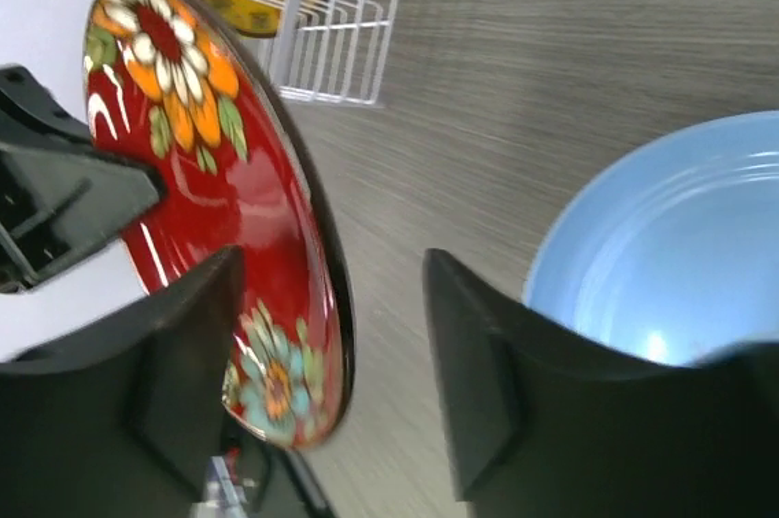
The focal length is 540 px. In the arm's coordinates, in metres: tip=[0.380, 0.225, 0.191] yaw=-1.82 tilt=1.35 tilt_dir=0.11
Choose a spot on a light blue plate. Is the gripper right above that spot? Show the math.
Light blue plate: pixel (658, 262)
Spot straight below the gripper: (332, 257)
Gap right in the picture ≈ 0.005 m
Gap up in the picture ≈ 0.013 m
Picture right, in the arm's axes = (cos(yaw), sin(yaw)) = (cos(-1.82), sin(-1.82)) = (-0.247, -0.969)
Picture up, in the arm's axes = (-sin(yaw), cos(yaw)) = (0.969, -0.247)
Move = gap right × picture right + gap up × picture up = 0.005 × (-0.247, -0.969) + 0.013 × (0.969, -0.247) = (0.011, -0.008) m
New position = tip + move = (0.380, 0.225) + (0.011, -0.008) = (0.391, 0.217) m
Distance to move = √(0.011² + (-0.008)²) = 0.014 m
Lined up (within 0.02 m)? 0.014 < 0.02, so yes
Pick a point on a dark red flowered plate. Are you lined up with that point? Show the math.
Dark red flowered plate: pixel (183, 100)
Spot straight below the gripper: (332, 257)
Gap right in the picture ≈ -0.035 m
Gap up in the picture ≈ 0.052 m
Picture right, in the arm's axes = (cos(yaw), sin(yaw)) = (cos(-1.82), sin(-1.82)) = (-0.247, -0.969)
Picture up, in the arm's axes = (-sin(yaw), cos(yaw)) = (0.969, -0.247)
Move = gap right × picture right + gap up × picture up = -0.035 × (-0.247, -0.969) + 0.052 × (0.969, -0.247) = (0.059, 0.021) m
New position = tip + move = (0.380, 0.225) + (0.059, 0.021) = (0.439, 0.246) m
Distance to move = √(0.059² + 0.021²) = 0.063 m
Lined up (within 0.02 m)? 0.063 ≥ 0.02, so no
